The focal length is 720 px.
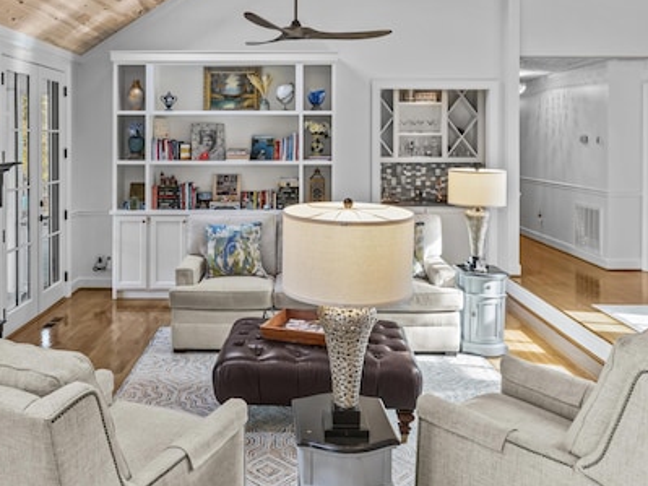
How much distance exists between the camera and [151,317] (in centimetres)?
638

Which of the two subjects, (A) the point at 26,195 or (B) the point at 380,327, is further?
(A) the point at 26,195

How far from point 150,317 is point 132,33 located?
2.99 meters

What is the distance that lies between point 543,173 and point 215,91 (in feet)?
16.7

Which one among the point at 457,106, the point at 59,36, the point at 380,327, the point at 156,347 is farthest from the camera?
the point at 457,106

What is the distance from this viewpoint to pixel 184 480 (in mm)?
2169

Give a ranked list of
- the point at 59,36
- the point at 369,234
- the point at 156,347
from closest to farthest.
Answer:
the point at 369,234 → the point at 156,347 → the point at 59,36

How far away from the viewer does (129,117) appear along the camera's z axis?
24.3ft

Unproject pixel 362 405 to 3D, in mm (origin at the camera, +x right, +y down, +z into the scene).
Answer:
(131, 552, 2455)

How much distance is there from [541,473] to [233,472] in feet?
3.33

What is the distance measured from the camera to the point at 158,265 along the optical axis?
7.17m

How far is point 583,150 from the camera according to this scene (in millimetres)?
8798

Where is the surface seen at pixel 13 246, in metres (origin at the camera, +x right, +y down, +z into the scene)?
(-2.59, 0.03, 5.89)

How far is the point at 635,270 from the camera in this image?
801 cm

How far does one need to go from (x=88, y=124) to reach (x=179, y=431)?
562cm

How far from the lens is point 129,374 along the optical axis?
15.5 ft

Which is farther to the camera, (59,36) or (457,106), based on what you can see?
(457,106)

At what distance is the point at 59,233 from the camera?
709 centimetres

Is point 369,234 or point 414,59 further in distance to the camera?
point 414,59

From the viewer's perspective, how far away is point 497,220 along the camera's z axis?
759cm

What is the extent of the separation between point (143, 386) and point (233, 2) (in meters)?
4.40

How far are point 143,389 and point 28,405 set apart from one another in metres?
2.83

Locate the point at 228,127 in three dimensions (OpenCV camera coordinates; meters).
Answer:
(-1.01, -1.21, 7.53)
